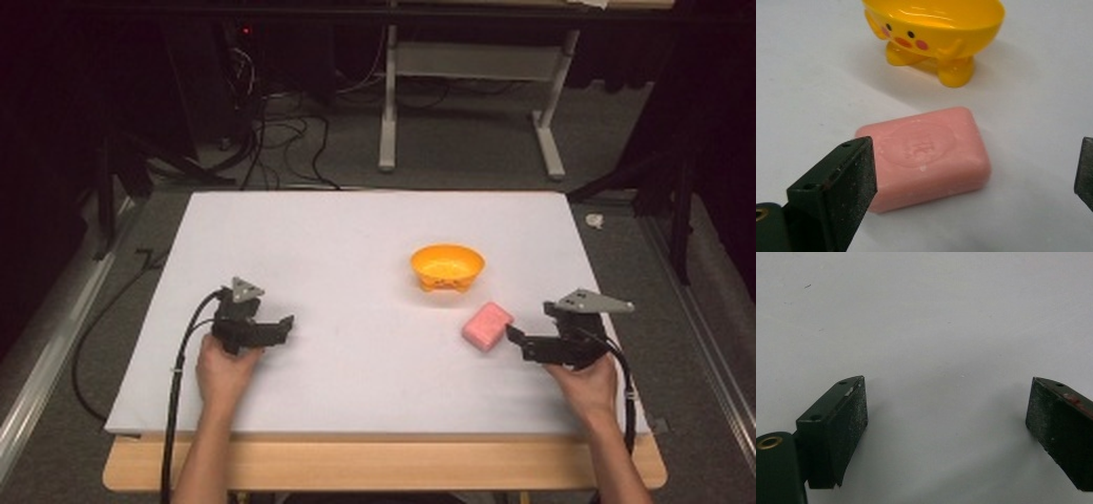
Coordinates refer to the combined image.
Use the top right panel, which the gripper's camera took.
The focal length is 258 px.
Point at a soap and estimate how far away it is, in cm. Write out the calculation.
Position in the image: (923, 156)
Edges: (915, 115), (932, 199)
Span in the image = √((932 - 915)² + (199 - 115)²) = 86 px
Actual span ≈ 5.3 cm
Depth = focal length · actual span / span in the image = 258 · 5.3 / 86 = 15.9 cm
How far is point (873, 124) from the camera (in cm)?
16.1
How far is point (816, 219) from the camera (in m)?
0.065
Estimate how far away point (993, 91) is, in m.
0.215
